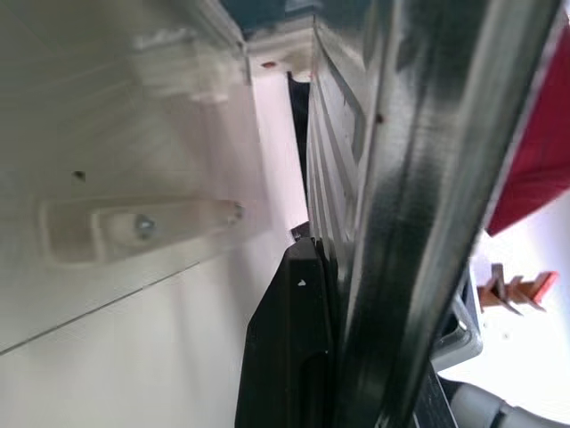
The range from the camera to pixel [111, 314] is 14.7 cm.
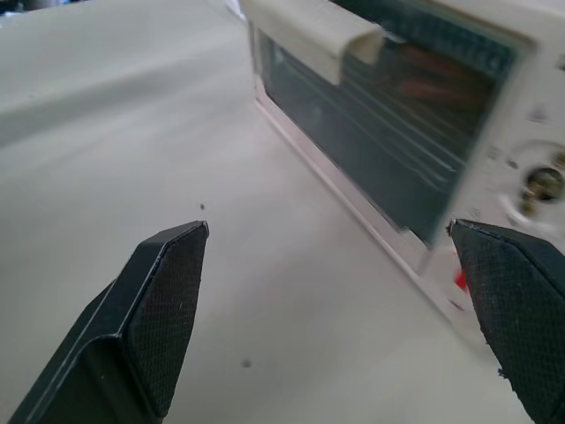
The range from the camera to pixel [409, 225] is 22.9 cm.
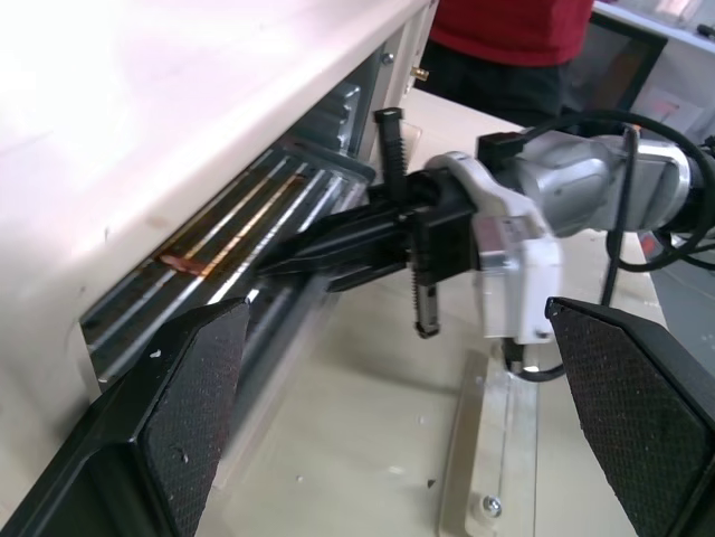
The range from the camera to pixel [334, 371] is 26.7 cm.
